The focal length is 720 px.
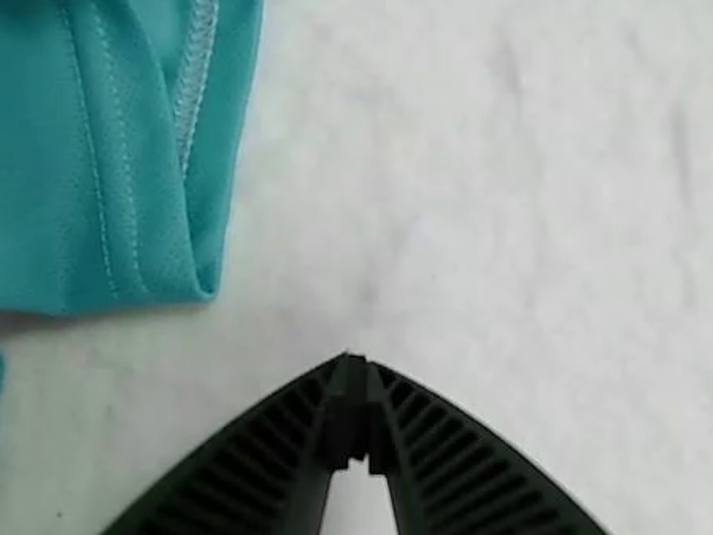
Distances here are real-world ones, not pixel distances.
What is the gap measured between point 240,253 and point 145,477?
0.162 ft

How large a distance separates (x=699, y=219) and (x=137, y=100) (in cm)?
11.6

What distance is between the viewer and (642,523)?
136 millimetres

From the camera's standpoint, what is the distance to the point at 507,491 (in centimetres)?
9.1

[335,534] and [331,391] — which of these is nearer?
[331,391]

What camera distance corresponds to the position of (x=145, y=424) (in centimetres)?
15.0

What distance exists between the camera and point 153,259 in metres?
0.143

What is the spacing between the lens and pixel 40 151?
0.471 feet

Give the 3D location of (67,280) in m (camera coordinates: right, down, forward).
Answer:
(-0.056, 0.003, 0.144)

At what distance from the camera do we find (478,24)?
15.2 centimetres

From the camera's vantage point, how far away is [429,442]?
0.103 m

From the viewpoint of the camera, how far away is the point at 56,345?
0.154m

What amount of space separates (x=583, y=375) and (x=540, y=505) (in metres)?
0.058

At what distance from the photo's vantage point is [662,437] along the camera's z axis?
13.7 centimetres

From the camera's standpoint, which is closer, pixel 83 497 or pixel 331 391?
pixel 331 391

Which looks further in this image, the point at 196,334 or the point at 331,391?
the point at 196,334

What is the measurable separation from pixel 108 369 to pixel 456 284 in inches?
2.91

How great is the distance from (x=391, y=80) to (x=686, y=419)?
3.60 inches

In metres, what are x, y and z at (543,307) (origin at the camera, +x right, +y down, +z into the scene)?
(0.038, 0.008, 0.143)

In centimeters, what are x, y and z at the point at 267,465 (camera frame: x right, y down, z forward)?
(-1.3, 2.8, 10.2)

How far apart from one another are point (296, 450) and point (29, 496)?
0.253 ft
